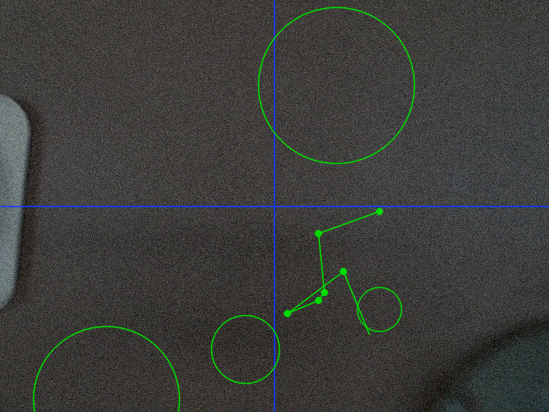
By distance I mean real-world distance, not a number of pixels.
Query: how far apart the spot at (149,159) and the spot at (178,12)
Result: approx. 13.8 centimeters
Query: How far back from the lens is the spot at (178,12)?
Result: approx. 51.1 centimeters
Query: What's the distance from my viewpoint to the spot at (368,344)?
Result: approx. 47.4 centimeters
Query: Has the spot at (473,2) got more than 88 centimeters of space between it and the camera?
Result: no
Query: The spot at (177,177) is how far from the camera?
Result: approx. 50.9 centimeters
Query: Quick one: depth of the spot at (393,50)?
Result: approx. 47.4 centimeters
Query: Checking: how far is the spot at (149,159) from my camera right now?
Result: approx. 51.5 centimeters
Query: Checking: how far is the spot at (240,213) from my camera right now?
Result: approx. 49.7 centimeters
